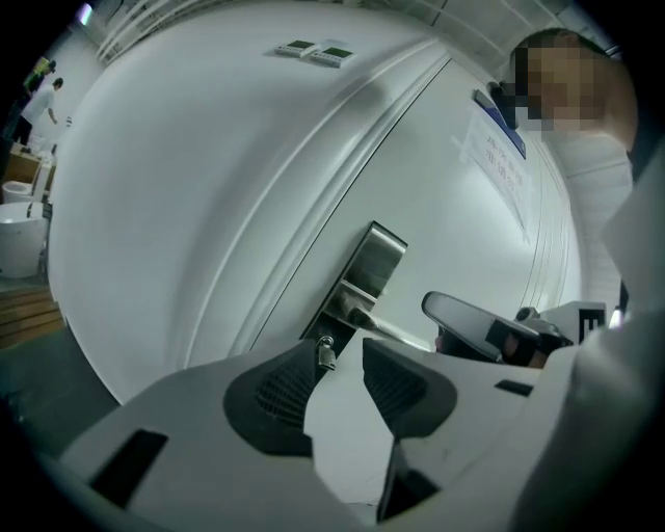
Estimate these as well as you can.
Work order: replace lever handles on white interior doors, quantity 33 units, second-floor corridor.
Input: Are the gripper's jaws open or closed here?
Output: Open
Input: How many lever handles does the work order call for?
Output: 33 units
Input: what is distance of the point at (202, 163) to the camera
Answer in m. Just the number.
Output: 0.201
Input: In the actual world, the point at (320, 382) is how far from the lock plate at pixel (373, 269)? Answer in m. Just the number.
Output: 0.215
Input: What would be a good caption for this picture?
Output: A gripper with dark-padded jaws faces a white door with a metal lever handle.
Input: How far is the lock plate at pixel (373, 269) from where the picture was taken? Answer in m. Just the number.
Output: 0.228
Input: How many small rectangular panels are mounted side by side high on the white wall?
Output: There are two small panels up there.
